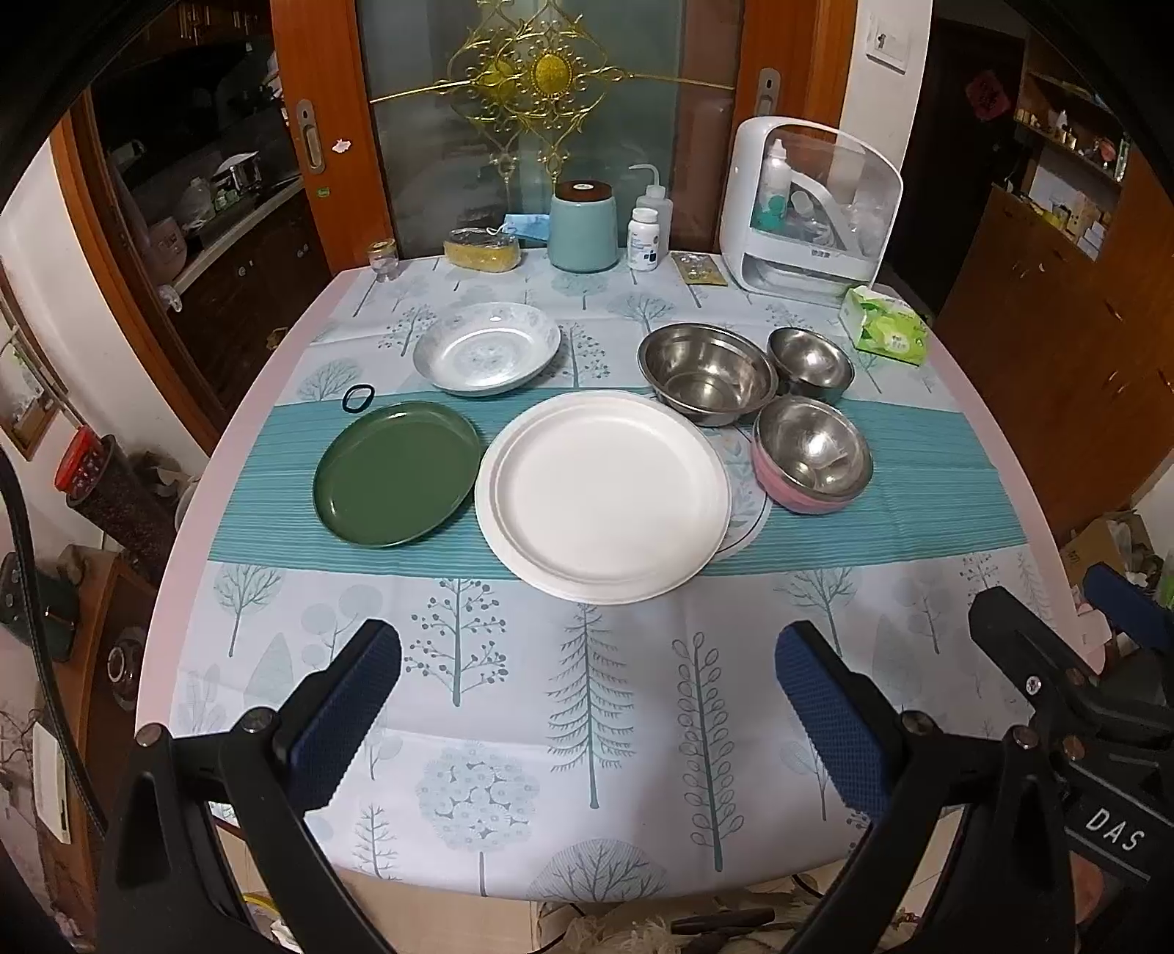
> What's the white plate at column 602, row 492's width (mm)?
228 millimetres
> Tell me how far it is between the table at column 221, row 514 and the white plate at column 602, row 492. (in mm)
429 millimetres
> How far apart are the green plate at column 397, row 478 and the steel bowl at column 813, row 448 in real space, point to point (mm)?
402 millimetres
